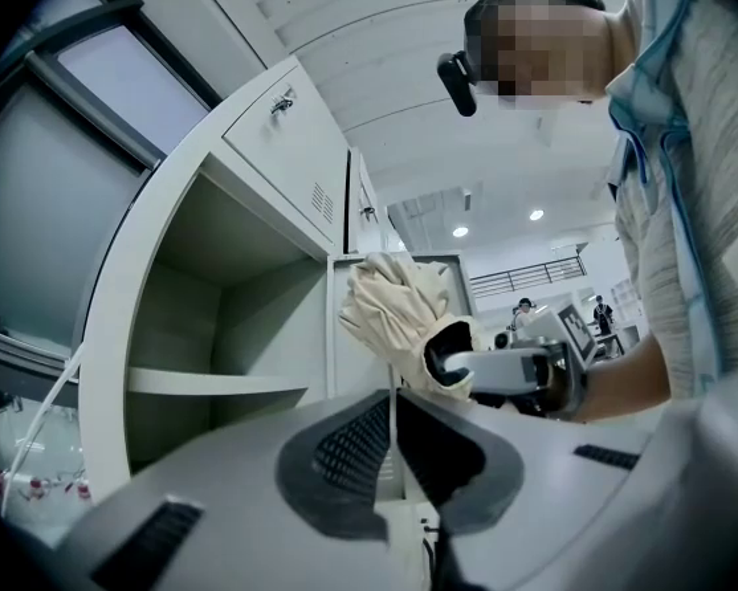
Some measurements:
Operator: For this image, determine the depth of pixel (575, 244). (Unit: meters) A rough figure will do.
Robot: Approx. 4.0 meters.
Operator: Pick the farther one: pixel (541, 264) or pixel (265, 293).
Robot: Pixel (541, 264).
Operator: What's the z-distance of pixel (411, 224) from the camera? (Unit: meters) A rough figure will do.
Robot: Approx. 4.8 meters.
Operator: please estimate depth for pixel (459, 142)
(Unit: meters) A rough figure will do.
Robot: Approx. 1.3 meters.
Operator: What's the camera's distance to pixel (259, 196)? (Unit: meters) A rough figure will do.
Robot: Approx. 0.2 meters.
